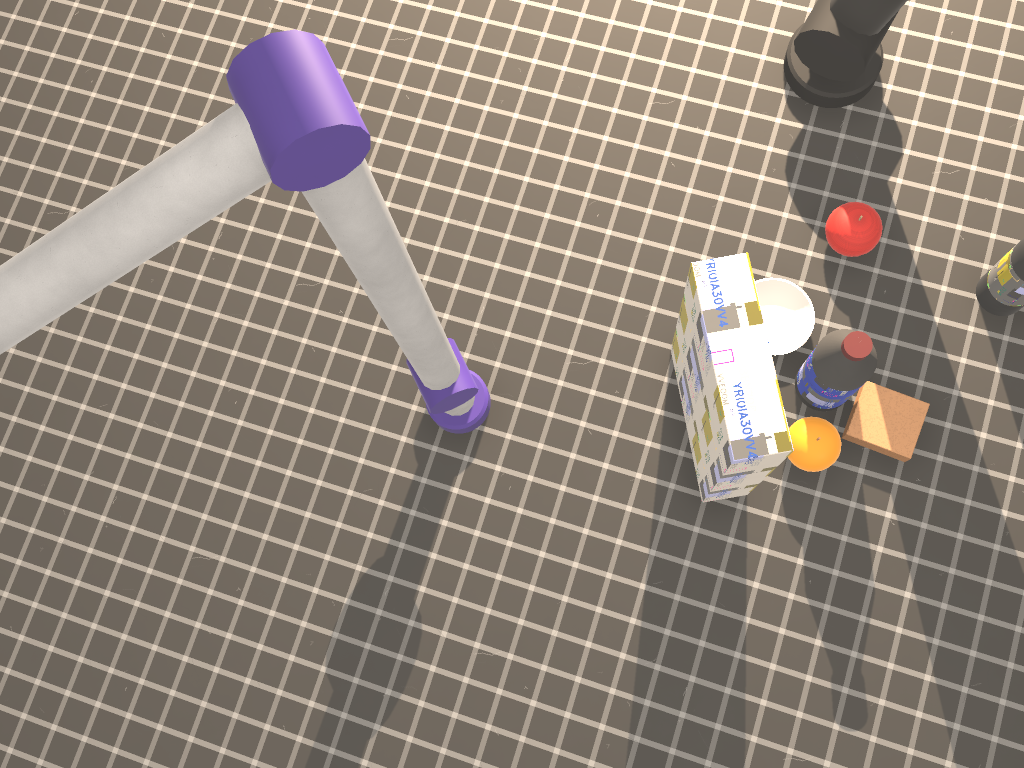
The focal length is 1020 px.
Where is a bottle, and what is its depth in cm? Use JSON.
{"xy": [836, 369], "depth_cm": 112.3}
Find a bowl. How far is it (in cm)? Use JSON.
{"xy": [785, 314], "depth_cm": 128.9}
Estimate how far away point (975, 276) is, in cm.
128.3
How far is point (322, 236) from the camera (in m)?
1.375
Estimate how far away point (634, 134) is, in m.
1.369
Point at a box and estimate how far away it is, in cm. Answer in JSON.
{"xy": [885, 421], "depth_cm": 122.4}
